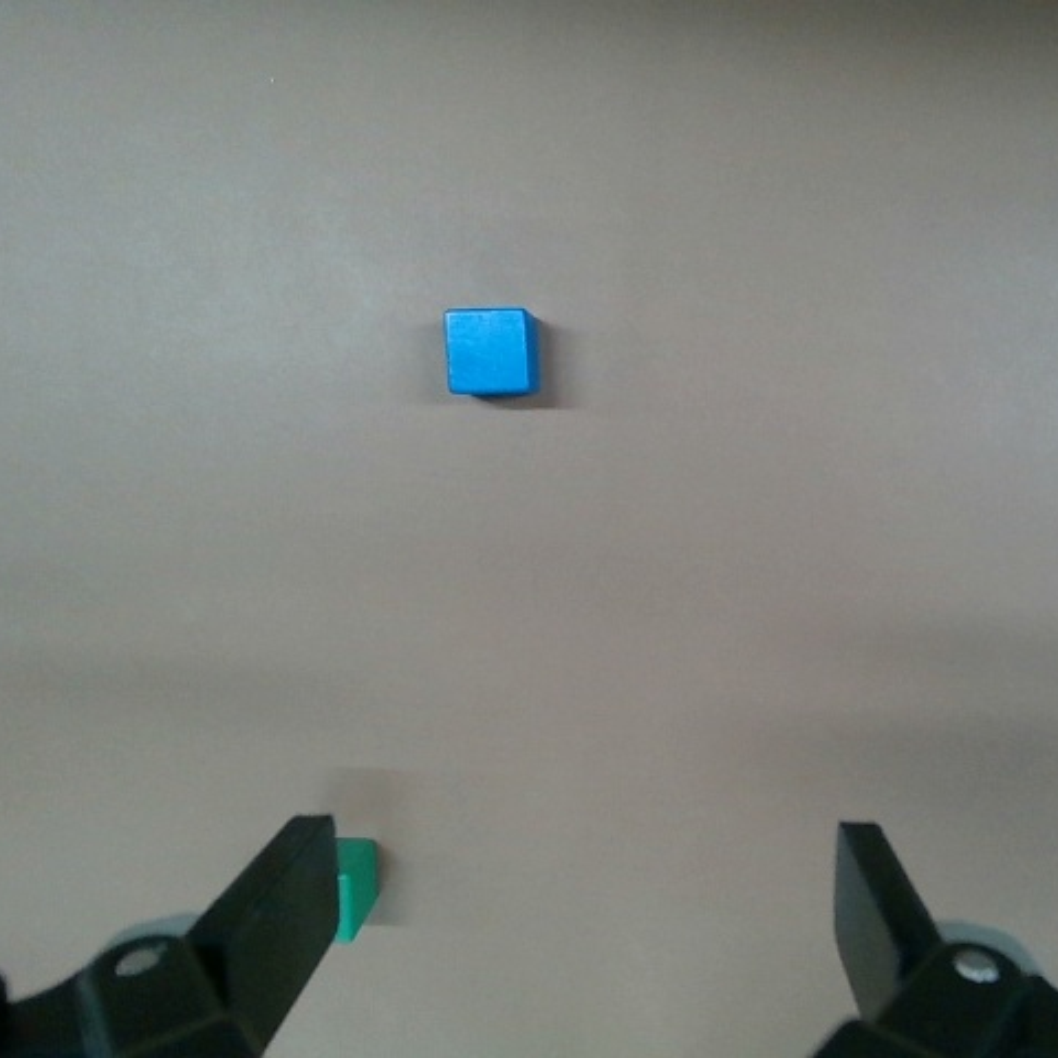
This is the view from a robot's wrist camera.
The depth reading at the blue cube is 510 millimetres.
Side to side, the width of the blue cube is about 55 millimetres.
